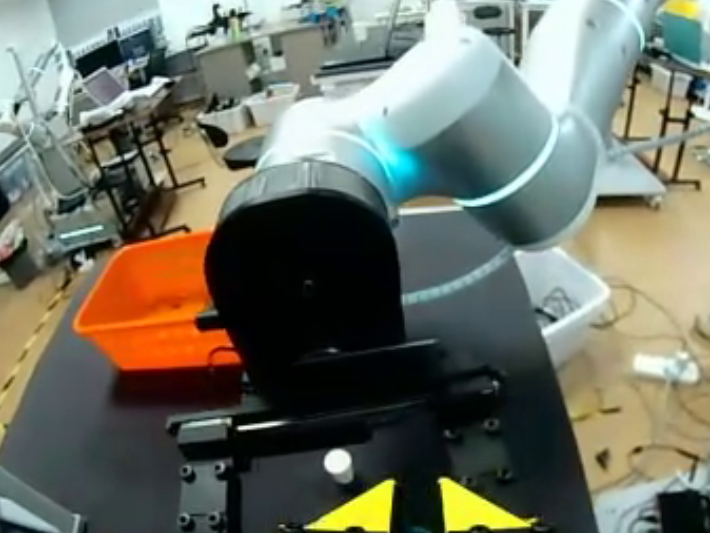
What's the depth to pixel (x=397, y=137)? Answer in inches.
10.8 inches
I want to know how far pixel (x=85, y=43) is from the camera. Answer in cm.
452.8 centimetres
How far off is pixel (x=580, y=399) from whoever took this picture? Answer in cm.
116.4 centimetres
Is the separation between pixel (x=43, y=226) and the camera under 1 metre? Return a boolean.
false
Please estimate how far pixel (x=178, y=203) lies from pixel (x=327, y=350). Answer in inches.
110.1 inches
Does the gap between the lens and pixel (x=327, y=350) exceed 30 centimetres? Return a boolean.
false
